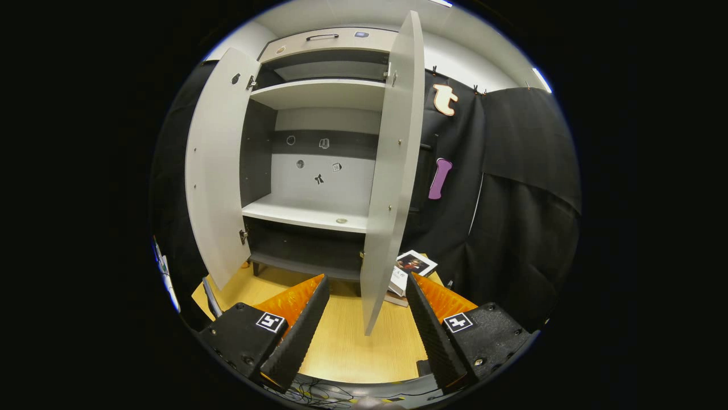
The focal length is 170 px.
Question: How far back from the lens is point (462, 283), in mm? Reply in plain English.
Answer: That's 1082 mm.

Question: Give me the depth of point (500, 279). Answer in mm. Reply in plain English.
Answer: It's 761 mm away.

Question: I'd like to know the distance between point (462, 283) and point (438, 217). Answer in mm. Reply in plain English.
Answer: 642 mm or so.

Question: How much distance separates the camera from point (438, 217), in mm? Reply in plain English.
Answer: Close to 1075 mm.

Question: Say which is nearer to the lens: point (453, 220) or point (281, 229). Reply in plain English.
Answer: Looks like point (281, 229).

Question: How much distance separates the camera from point (265, 244), in mm? Reply in plain English.
Answer: Maybe 637 mm.

Question: camera to point (433, 246) distance pls
Answer in mm. Reply in plain English.
Answer: 1155 mm.

Question: What's the spatial distance between point (500, 279) and point (433, 246), in mm? Reply in plain English.
Answer: I'd say 599 mm.

